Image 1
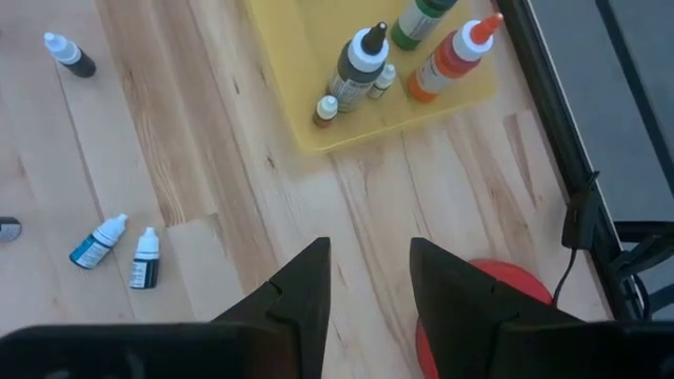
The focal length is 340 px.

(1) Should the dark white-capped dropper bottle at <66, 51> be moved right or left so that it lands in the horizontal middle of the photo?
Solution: right
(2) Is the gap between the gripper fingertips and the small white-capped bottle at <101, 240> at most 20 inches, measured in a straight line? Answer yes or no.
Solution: yes
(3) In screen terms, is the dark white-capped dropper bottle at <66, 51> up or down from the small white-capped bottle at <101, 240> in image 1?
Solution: up
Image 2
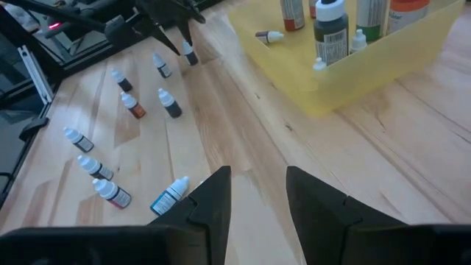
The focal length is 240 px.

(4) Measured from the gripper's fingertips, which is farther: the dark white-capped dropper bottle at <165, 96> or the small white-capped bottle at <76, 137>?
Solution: the small white-capped bottle
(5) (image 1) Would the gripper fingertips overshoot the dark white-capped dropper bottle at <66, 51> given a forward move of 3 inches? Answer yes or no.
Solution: no
